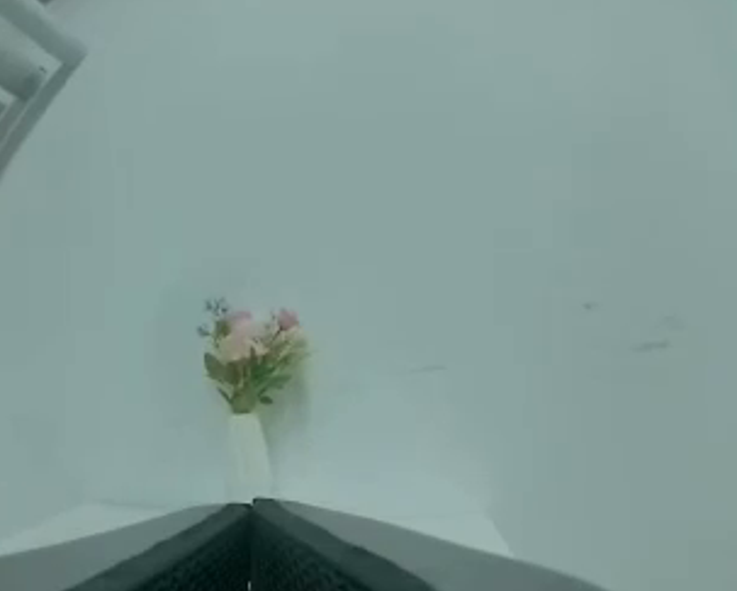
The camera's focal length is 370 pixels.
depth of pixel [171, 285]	65.3 cm
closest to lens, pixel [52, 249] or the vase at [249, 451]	the vase at [249, 451]
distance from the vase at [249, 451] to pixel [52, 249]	73.5 cm
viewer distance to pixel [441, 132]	66.4 cm
